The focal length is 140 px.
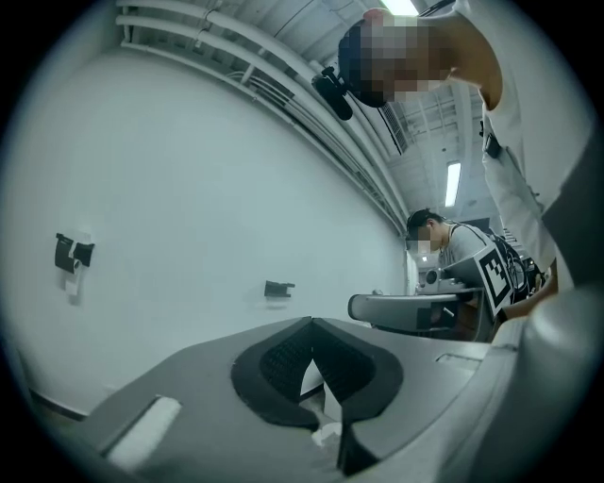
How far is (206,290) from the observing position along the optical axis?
61.8cm

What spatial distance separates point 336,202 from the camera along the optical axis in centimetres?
152.3

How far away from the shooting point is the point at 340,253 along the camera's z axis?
1.440 metres

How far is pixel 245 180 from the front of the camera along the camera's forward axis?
844 millimetres

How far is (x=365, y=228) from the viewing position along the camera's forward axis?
6.491 ft

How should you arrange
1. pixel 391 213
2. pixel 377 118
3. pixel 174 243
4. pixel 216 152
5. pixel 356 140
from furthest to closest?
pixel 391 213 > pixel 356 140 > pixel 377 118 > pixel 216 152 > pixel 174 243

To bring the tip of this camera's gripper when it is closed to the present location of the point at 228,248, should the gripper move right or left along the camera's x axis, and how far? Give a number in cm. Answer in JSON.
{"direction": "left", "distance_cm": 42.7}

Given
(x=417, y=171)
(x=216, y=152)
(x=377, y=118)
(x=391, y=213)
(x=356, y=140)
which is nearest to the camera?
(x=216, y=152)

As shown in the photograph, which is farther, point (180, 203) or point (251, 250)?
point (251, 250)

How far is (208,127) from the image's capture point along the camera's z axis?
0.674m

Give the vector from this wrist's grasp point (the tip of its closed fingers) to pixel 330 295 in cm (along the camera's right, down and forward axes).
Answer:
(23.0, 44.4, 114.2)

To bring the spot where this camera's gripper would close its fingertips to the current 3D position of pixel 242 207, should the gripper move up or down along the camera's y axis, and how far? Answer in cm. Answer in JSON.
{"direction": "up", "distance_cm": 26.5}

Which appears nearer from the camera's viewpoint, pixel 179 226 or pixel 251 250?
pixel 179 226

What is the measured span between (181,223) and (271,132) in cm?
101.2

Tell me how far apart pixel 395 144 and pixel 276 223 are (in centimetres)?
153.8

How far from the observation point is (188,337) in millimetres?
504

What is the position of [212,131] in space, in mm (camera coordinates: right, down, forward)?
(-602, -723, 696)

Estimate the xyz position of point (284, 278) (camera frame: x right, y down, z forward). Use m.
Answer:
(-0.139, 0.254, 0.950)

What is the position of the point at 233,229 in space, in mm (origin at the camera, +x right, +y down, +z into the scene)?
(-407, -69, 762)

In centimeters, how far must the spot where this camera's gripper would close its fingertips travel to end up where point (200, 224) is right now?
77.6

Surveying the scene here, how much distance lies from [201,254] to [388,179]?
210.4 cm

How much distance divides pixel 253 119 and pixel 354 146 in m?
1.014

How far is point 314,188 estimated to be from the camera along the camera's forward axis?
130.1 cm

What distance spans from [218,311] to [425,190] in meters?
3.262

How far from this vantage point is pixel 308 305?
1.056 meters

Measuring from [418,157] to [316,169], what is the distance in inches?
60.26

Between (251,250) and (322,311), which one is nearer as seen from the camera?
(251,250)
